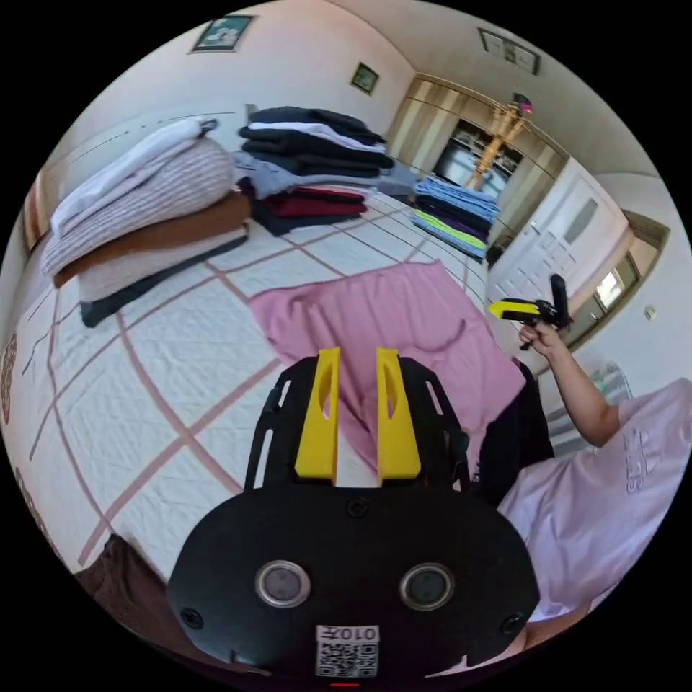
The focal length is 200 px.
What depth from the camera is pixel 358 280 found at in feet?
1.315

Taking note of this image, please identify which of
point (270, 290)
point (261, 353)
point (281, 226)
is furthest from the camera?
point (281, 226)

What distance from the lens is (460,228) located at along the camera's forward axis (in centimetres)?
75.7

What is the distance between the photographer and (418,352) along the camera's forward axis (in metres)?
0.344

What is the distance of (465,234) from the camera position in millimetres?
767

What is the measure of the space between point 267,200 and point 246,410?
1.673 ft

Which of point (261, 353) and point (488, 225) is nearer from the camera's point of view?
point (261, 353)

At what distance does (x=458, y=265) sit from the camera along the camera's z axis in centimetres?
70.0

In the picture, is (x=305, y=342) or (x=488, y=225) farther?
(x=488, y=225)

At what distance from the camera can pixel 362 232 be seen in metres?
0.578

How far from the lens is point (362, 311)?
1.170 ft

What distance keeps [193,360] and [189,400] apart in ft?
0.188

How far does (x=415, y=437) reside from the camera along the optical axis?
71mm

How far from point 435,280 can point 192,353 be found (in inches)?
23.04

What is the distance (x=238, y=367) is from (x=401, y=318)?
294mm

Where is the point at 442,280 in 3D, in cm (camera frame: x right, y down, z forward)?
(28.2, -21.7, 54.3)

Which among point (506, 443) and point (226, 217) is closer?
point (226, 217)

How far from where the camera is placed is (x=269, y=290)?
325mm

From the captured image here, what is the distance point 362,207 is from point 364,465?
0.724 meters

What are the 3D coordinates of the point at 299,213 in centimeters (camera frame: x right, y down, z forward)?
(-12.4, -35.8, 43.9)

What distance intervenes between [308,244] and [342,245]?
0.092 metres

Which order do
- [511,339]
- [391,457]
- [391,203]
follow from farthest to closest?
[511,339] > [391,203] > [391,457]

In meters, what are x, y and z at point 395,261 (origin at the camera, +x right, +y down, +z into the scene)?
(0.132, -0.258, 0.524)
